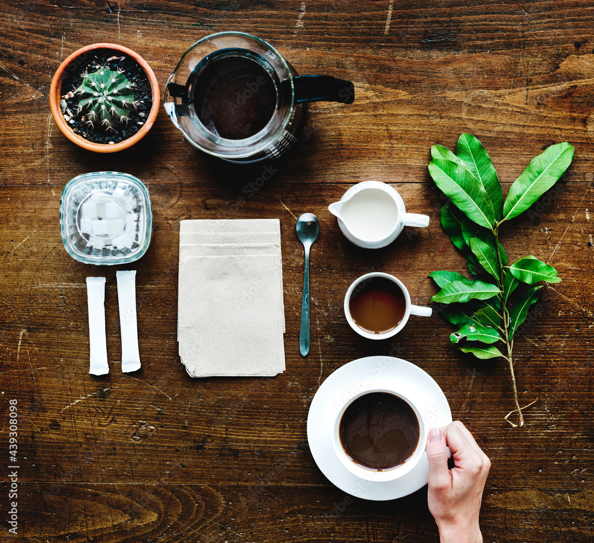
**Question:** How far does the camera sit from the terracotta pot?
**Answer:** about 0.523 m

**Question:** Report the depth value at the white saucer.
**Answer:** about 0.526 m

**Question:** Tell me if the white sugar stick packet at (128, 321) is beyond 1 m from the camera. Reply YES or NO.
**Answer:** NO

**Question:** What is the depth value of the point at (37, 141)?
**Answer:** about 0.550 m

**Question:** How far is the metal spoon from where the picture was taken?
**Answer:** about 0.543 m

